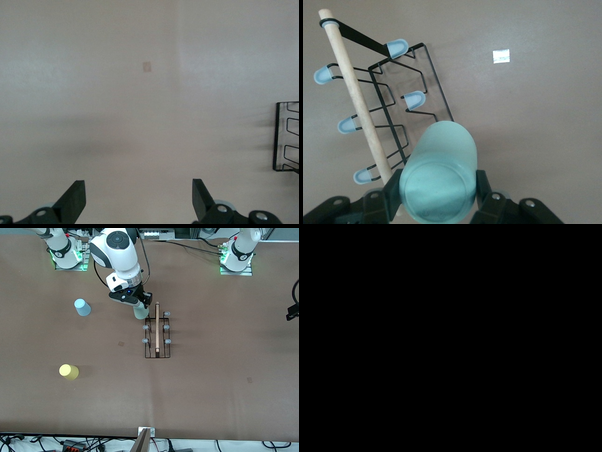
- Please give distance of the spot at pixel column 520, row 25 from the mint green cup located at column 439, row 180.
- approximately 12.8 inches
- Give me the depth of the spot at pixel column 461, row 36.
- approximately 13.8 inches
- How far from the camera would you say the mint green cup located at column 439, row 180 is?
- approximately 4.9 inches
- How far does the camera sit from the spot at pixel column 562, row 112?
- approximately 13.2 inches
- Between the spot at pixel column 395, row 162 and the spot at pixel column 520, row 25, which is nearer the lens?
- the spot at pixel column 520, row 25
